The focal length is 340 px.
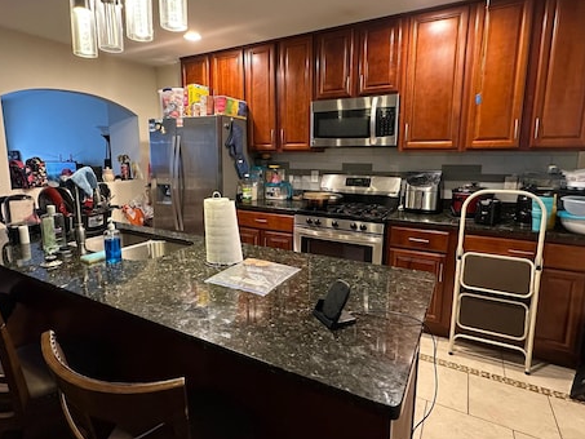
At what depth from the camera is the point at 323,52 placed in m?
3.01

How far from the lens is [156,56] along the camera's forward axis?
3.66 m

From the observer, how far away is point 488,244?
2.38 metres

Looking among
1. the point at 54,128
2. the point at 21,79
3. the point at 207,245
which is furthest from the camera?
the point at 54,128

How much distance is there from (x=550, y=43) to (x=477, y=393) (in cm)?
226

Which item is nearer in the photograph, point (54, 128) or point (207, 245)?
point (207, 245)

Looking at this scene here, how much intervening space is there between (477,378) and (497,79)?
6.60 feet

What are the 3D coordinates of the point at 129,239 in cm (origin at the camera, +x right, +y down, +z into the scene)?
(-106, 13, 218)

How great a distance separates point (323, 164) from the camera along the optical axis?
348 centimetres

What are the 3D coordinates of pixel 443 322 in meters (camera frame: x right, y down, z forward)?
(1.12, 0.76, 2.65)

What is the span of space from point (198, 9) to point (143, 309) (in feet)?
7.64

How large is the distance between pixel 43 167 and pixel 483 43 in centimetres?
397

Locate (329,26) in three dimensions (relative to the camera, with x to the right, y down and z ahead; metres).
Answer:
(0.31, -1.66, 2.92)

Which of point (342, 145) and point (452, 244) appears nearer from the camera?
point (452, 244)

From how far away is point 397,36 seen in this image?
2.72 m

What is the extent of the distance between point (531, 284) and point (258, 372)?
6.57 ft

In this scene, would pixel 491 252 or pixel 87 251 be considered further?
pixel 491 252

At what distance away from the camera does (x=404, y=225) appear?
259 centimetres

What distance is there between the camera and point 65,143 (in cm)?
585

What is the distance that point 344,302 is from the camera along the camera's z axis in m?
0.99

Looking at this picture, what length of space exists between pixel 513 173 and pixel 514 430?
1791 millimetres

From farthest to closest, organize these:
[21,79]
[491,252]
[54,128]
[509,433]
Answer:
[54,128] → [21,79] → [491,252] → [509,433]

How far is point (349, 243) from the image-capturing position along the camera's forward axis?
275 centimetres
